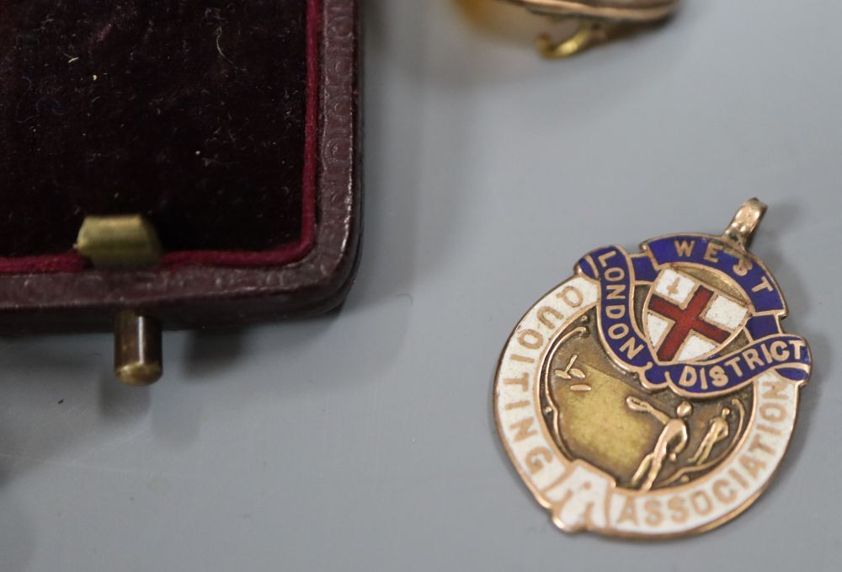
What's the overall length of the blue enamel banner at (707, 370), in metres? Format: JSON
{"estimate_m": 0.023}
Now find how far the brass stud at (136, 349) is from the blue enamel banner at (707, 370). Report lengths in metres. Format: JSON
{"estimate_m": 0.052}
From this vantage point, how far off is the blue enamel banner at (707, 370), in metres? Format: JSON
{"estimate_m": 0.134}
